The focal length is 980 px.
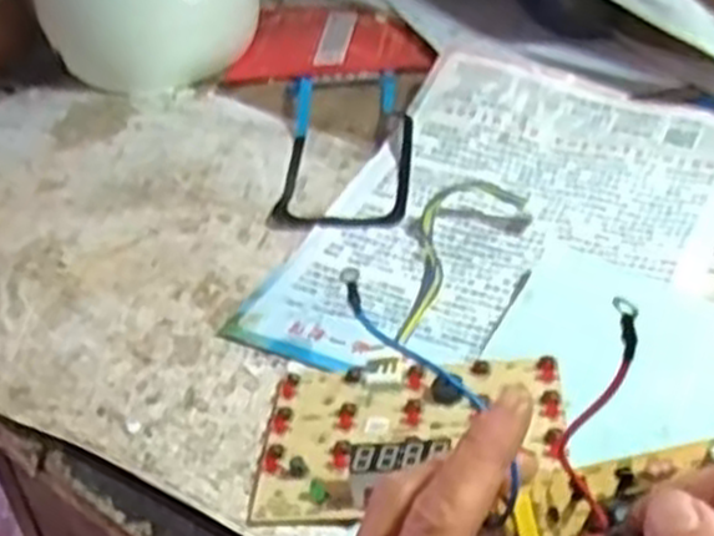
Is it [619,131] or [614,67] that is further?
[614,67]

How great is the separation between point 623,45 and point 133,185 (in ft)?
1.128

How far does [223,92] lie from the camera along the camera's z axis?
2.340 feet

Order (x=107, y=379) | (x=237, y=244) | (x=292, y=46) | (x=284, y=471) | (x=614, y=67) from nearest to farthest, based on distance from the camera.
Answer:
(x=284, y=471) < (x=107, y=379) < (x=237, y=244) < (x=614, y=67) < (x=292, y=46)

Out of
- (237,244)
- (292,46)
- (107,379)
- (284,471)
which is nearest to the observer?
(284,471)

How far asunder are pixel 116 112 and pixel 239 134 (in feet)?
0.346

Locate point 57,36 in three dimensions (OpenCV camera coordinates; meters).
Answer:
(-0.222, -0.171, 0.724)

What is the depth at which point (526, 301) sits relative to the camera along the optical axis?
480 mm

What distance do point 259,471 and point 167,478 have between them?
0.133 feet

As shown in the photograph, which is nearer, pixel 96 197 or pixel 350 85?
pixel 96 197

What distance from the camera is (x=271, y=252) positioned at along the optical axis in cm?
54.5

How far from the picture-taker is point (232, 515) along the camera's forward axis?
39.6 centimetres

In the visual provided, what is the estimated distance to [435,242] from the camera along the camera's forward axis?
20.81 inches

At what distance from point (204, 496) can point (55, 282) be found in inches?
7.37

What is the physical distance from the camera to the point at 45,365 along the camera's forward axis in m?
0.484

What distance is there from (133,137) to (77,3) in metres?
0.109

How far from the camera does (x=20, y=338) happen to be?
504 millimetres

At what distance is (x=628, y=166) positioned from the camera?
1.847 feet

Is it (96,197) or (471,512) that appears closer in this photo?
(471,512)

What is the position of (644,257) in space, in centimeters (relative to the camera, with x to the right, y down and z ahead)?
(14.7, -0.5, 50.0)

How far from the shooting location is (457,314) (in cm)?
48.6

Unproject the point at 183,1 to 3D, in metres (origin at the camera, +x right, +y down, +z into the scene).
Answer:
(-0.122, -0.187, 0.688)

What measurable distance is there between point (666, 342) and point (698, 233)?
3.45 inches
